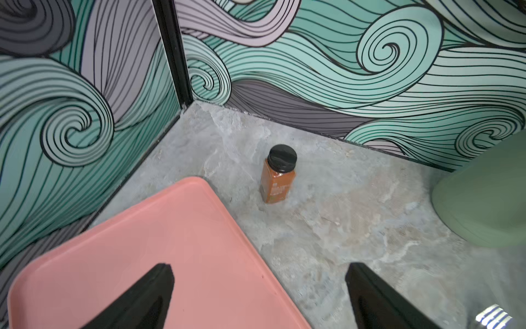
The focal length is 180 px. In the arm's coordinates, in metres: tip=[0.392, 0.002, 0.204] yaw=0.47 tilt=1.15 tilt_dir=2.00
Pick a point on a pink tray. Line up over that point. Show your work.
Pink tray: at (179, 229)
Going straight down, the gripper lands at: (246, 304)
Gap right in the image ≈ -0.111 m
Gap up in the image ≈ 0.092 m
Image right, in the arm's axes = (cos(yaw), sin(yaw)) = (cos(0.47), sin(0.47)) = (0.892, 0.453)
Image up, in the arm's axes = (-sin(yaw), cos(yaw)) = (-0.453, 0.892)
Move = gap right · image right + gap up · image up = -0.111 · (0.892, 0.453) + 0.092 · (-0.453, 0.892) = (-0.141, 0.032) m
Target = tip + move = (0.392, 0.002) + (-0.141, 0.032) = (0.251, 0.034) m
Length of the move = √((-0.141)² + 0.032²) = 0.145 m
Lined up already (within 0.02 m)? 0.145 ≥ 0.02, so no
